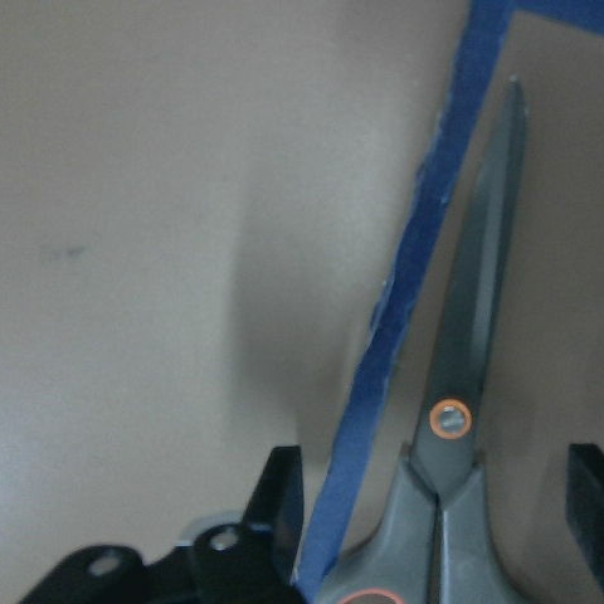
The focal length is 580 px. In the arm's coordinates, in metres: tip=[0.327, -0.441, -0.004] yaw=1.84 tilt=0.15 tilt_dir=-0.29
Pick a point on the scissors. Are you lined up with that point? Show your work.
Scissors: at (429, 553)
Where the gripper would land: (432, 512)
Error right in the image ~ -0.001 m
Error up in the image ~ -0.007 m
Image right, in the arm's axes = (cos(yaw), sin(yaw)) = (cos(1.84), sin(1.84)) = (-0.266, 0.964)
Image up, in the arm's axes = (-sin(yaw), cos(yaw)) = (-0.964, -0.266)
Move = error right * image right + error up * image up = -0.001 * (-0.266, 0.964) + (-0.007) * (-0.964, -0.266) = (0.007, 0.001) m
Target = tip + move = (0.327, -0.441) + (0.007, 0.001) = (0.334, -0.440) m
Length of the move = sqrt(0.007**2 + 0.001**2) = 0.007 m
Lined up (within 0.02 m)? 0.007 < 0.02, so yes
